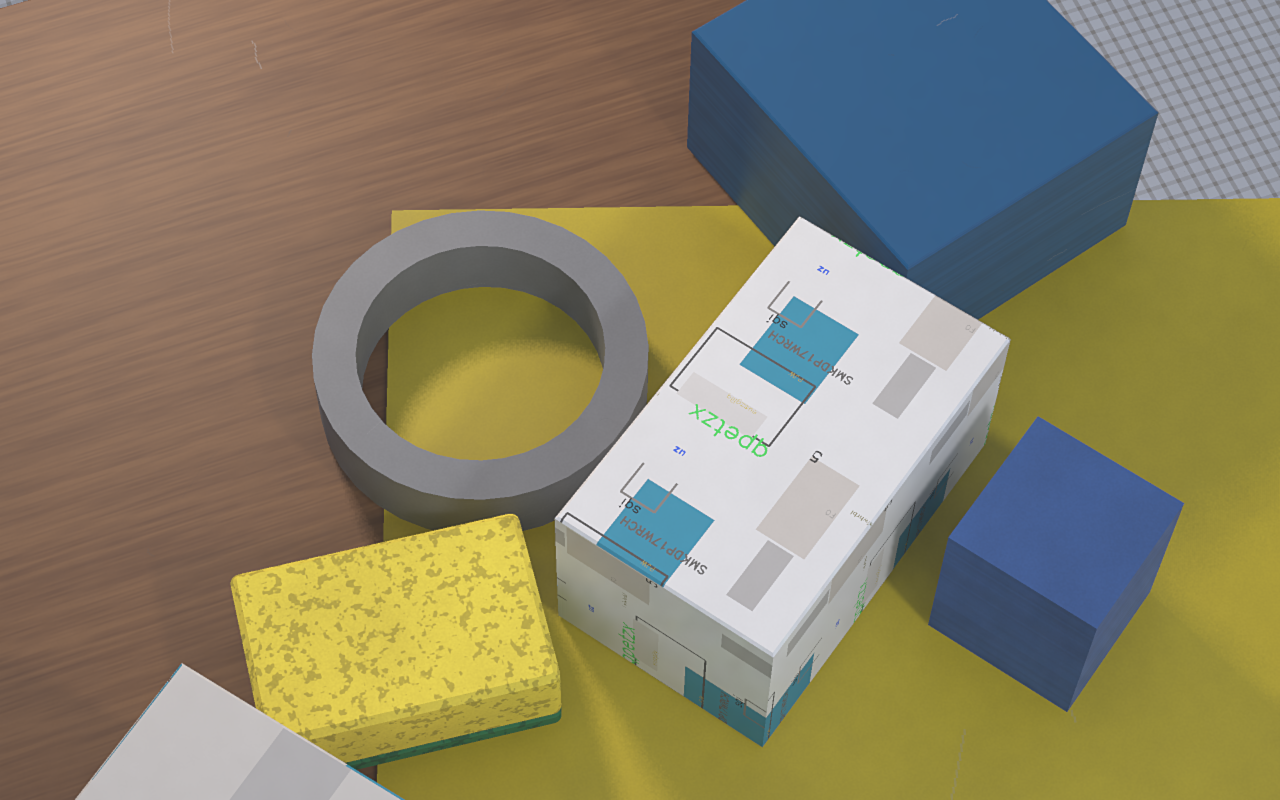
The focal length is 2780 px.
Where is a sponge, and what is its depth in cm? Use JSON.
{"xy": [402, 643], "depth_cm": 78.8}
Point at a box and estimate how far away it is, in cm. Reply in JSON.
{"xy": [921, 134], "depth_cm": 83.9}
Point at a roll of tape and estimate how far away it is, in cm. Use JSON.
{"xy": [450, 267], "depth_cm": 87.2}
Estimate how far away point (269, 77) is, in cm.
92.7
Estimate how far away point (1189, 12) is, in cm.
186.3
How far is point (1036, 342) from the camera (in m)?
0.88
